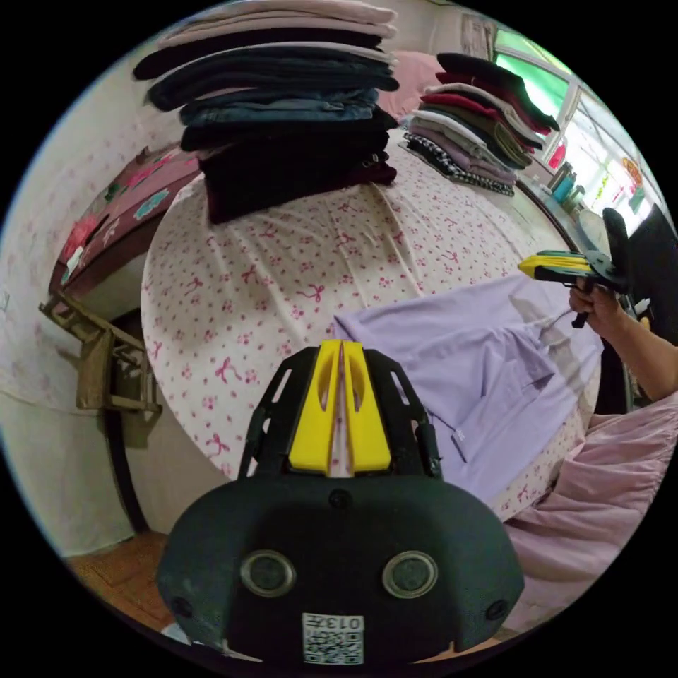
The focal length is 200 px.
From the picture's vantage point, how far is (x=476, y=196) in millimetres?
403

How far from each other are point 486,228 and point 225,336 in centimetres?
56.7

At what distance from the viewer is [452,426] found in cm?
20.5

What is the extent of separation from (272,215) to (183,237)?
187 mm

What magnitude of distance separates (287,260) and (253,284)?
0.06 m

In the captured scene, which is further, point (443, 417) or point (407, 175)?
point (407, 175)

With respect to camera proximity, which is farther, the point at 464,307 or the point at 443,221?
the point at 443,221

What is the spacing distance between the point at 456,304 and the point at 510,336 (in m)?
0.11

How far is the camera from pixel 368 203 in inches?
12.79

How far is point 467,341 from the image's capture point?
0.783 ft

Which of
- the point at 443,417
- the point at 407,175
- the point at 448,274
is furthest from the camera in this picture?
the point at 407,175

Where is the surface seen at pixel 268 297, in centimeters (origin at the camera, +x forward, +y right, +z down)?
(24.6, -9.6, -6.2)

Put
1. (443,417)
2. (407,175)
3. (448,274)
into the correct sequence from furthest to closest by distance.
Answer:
(407,175)
(448,274)
(443,417)

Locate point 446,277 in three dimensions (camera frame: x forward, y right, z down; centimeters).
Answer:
(27.9, 16.6, -10.5)

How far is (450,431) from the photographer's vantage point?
205 millimetres

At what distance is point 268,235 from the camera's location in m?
0.28

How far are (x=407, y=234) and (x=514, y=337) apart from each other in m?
0.25

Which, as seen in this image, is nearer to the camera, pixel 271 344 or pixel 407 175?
pixel 271 344

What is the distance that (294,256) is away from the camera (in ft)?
0.89

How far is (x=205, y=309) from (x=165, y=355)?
0.09 metres

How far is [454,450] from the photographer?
19.8 centimetres

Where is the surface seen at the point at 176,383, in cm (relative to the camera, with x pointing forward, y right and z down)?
(20.2, -21.5, 5.1)

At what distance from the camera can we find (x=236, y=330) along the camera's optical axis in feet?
0.75
